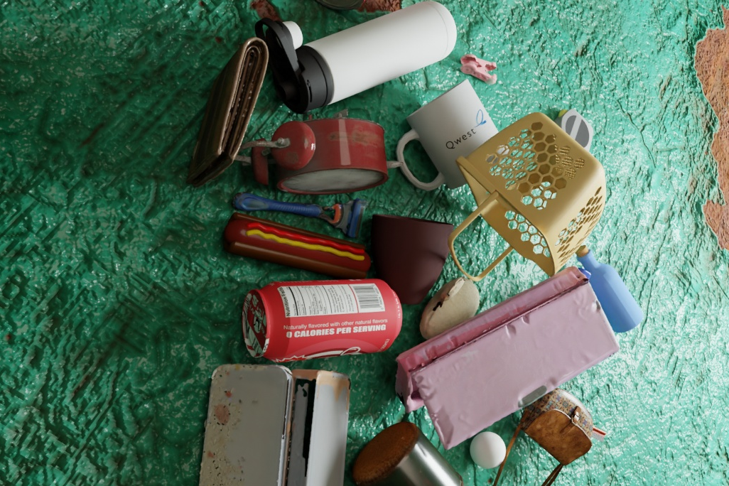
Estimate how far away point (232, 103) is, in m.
0.58
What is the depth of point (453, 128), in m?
0.71
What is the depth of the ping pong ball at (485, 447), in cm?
73.6
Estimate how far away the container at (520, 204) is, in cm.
70.6
